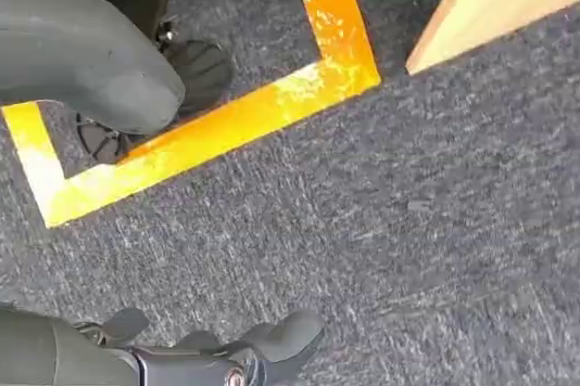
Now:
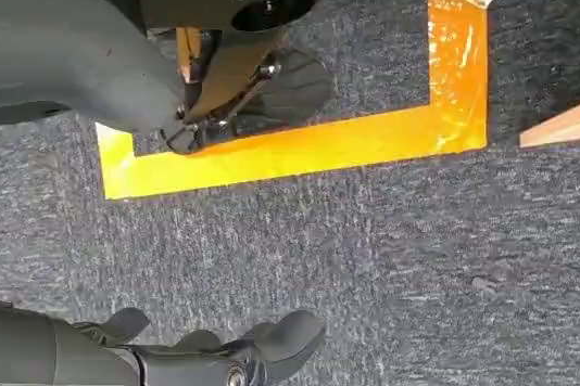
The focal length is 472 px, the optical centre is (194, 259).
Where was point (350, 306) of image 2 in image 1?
[306, 262]
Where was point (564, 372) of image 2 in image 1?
[512, 264]
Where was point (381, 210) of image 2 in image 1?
[309, 164]
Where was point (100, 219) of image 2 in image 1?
[46, 250]
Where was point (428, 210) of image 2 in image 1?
[349, 153]
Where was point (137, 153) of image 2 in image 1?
[67, 175]
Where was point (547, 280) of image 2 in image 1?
[470, 185]
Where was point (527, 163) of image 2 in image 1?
[419, 87]
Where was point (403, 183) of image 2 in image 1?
[321, 135]
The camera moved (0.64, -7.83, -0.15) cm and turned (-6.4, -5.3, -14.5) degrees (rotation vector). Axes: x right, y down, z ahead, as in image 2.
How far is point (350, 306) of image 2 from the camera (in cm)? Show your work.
In image 1: (306, 262)
Lens distortion: small
Corrected for the turn = (306, 262) rotated by (6.4, 5.3, 14.5) degrees = (355, 243)
Disparity in y = 243 - 306 = -63 px
Pixels from centre = 243 - 259 = -16 px
Depth = (focal length · move down - pixels from centre · move ahead) / disparity = (472 · (-7.83) - (-16) · (-0.15)) / (-63) = (-3695.76 - 2.4) / (-63) = -3698.16 / (-63) = 58.7 cm
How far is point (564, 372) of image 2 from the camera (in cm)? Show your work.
In image 1: (512, 264)
Lens distortion: small
Corrected for the turn = (512, 264) rotated by (6.4, 5.3, 14.5) degrees = (572, 301)
Disparity in y = 301 - 372 = -71 px
Pixels from centre = 301 - 259 = 42 px
Depth = (focal length · move down - pixels from centre · move ahead) / disparity = (472 · (-7.83) - 42 · (-0.15)) / (-71) = (-3695.76 - (-6.3)) / (-71) = -3689.46 / (-71) = 52.0 cm
